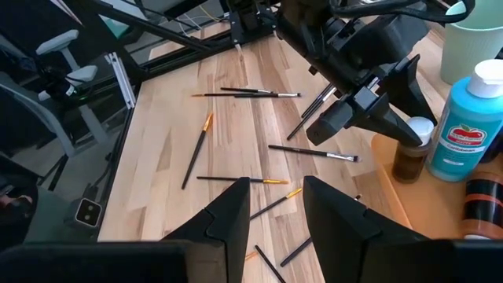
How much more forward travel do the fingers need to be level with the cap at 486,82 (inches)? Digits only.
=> 4.9
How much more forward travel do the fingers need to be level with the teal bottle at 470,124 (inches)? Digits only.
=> 5.3
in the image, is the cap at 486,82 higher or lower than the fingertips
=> higher
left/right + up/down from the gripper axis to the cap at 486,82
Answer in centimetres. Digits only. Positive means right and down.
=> 18.3, -2.7
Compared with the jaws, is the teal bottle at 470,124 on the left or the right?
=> right
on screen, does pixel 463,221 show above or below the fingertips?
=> below
